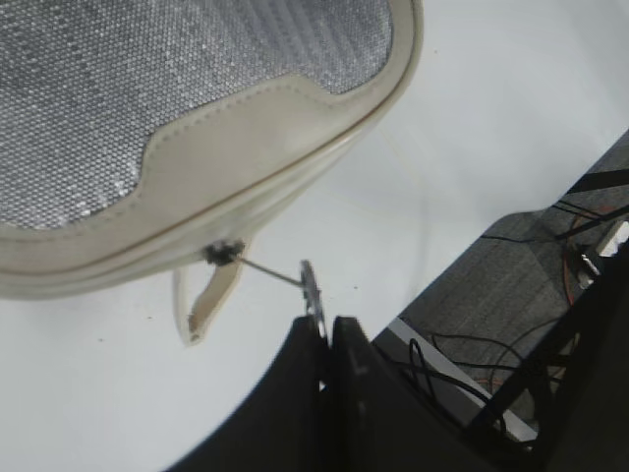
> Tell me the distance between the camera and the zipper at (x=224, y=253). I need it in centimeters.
29 cm
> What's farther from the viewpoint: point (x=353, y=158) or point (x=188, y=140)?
point (x=353, y=158)
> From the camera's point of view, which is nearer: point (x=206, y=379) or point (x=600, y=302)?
point (x=206, y=379)
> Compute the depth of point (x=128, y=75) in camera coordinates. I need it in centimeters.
26 cm
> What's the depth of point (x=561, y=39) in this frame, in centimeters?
40 cm
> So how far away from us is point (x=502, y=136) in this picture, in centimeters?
38 cm
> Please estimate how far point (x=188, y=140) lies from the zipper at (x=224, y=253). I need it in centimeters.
7 cm
